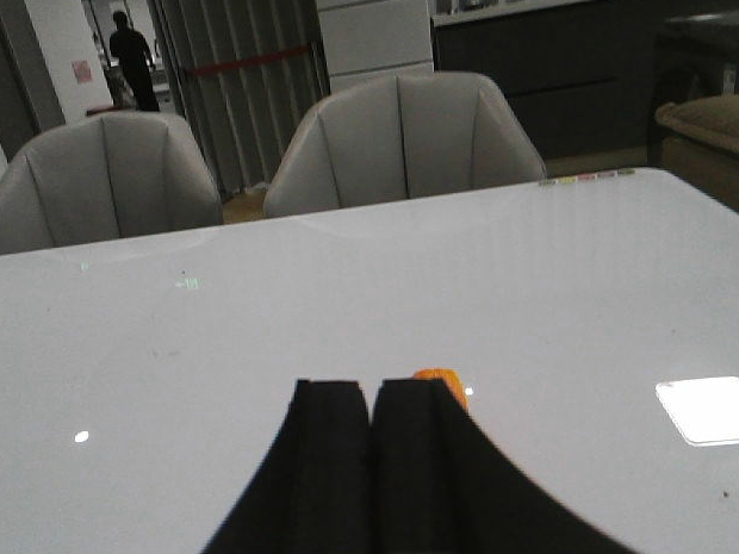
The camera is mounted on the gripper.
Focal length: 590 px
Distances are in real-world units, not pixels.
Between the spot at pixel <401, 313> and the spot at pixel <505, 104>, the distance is 57 cm.
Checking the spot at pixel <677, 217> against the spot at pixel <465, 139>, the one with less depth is the spot at pixel <677, 217>.
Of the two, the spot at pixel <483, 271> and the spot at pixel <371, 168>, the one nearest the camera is the spot at pixel <483, 271>.
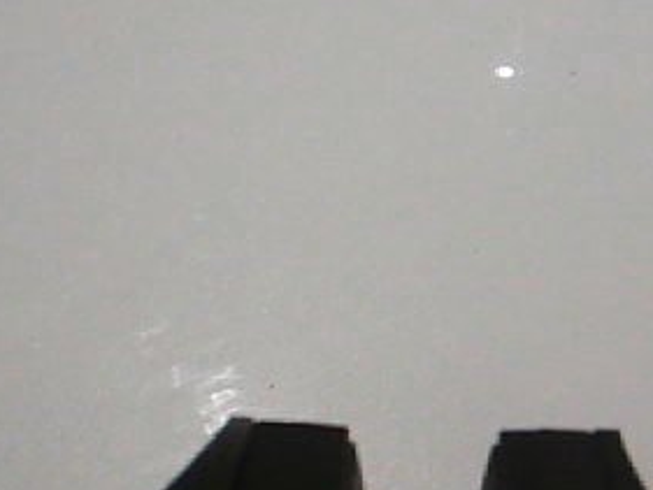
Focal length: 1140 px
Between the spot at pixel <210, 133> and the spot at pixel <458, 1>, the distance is 18 cm.
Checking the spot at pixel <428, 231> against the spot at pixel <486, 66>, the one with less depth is the spot at pixel <428, 231>.
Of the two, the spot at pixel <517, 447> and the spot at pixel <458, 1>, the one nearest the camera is the spot at pixel <517, 447>.
